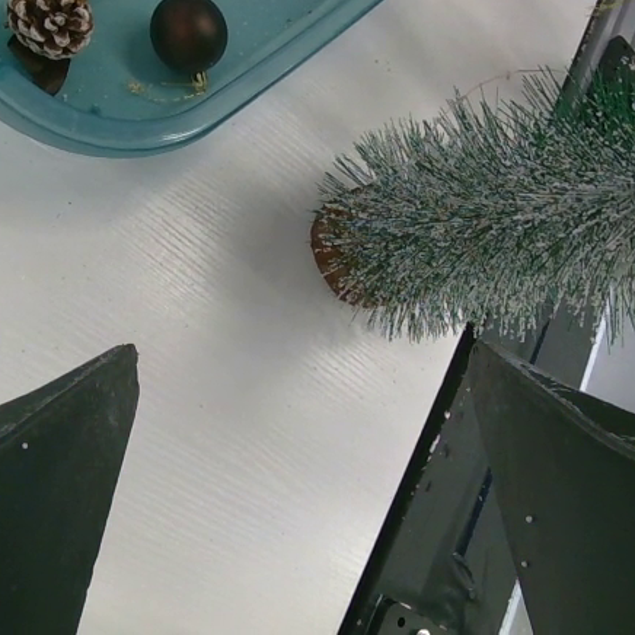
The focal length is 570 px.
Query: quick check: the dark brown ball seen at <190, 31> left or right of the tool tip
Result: left
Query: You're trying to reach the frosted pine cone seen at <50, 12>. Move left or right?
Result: left
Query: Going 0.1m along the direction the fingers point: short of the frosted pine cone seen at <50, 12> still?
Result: yes
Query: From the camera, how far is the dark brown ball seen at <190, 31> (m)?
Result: ~0.338m
